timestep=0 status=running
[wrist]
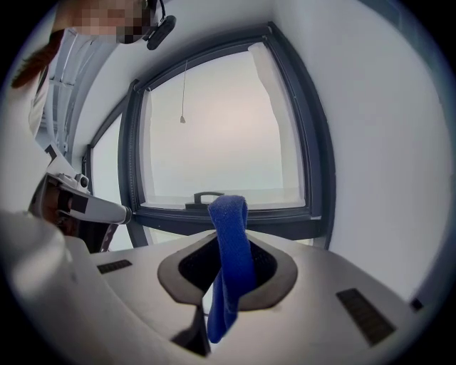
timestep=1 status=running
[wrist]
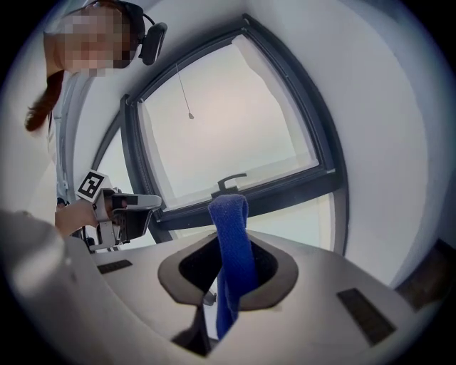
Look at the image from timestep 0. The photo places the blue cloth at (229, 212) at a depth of 7.9 centimeters.
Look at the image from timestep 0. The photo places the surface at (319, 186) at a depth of 24.6 centimeters.
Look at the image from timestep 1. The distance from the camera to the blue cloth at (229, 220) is 8.3 centimeters.
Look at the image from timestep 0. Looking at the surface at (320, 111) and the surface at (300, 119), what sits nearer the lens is the surface at (320, 111).
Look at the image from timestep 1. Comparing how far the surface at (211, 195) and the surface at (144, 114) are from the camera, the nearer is the surface at (211, 195).
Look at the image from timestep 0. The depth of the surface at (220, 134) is 39.5 centimeters.
